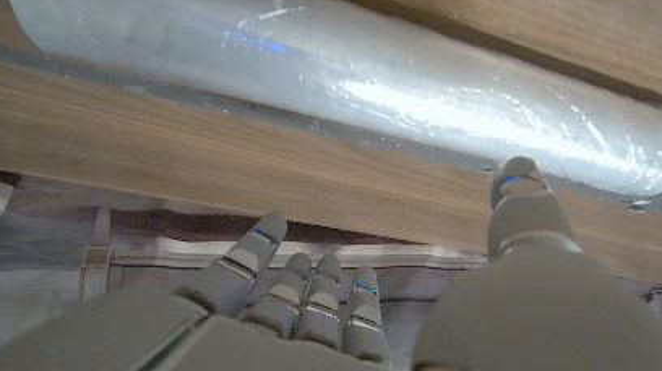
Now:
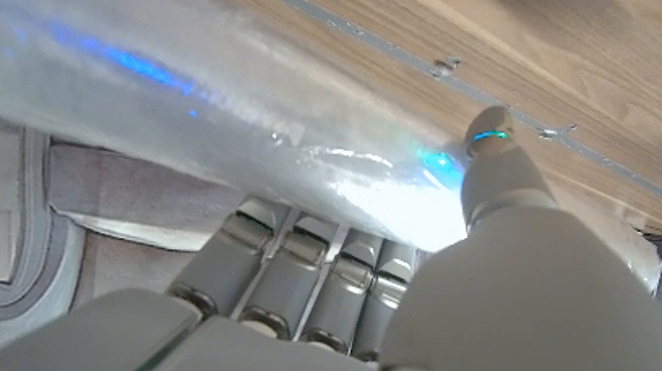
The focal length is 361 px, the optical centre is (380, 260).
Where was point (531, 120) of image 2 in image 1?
[617, 194]
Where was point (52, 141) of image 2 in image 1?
hidden
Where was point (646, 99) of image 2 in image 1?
out of view
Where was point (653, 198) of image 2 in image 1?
out of view
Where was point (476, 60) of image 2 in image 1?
hidden
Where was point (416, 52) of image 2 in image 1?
hidden
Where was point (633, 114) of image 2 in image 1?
out of view
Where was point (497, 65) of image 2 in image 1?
hidden
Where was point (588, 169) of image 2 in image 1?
out of view
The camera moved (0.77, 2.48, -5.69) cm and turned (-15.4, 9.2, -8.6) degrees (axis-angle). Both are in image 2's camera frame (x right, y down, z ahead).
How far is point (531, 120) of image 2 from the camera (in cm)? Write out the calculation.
Same point in image 1: (617, 194)
Lens distortion: small, but non-square pixels can throw off triangulation
Depth by eye ≈ 39.1 cm
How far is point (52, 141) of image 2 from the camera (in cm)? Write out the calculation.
Same point in image 1: hidden, so can't triangulate
Depth by eye ≈ 41.1 cm
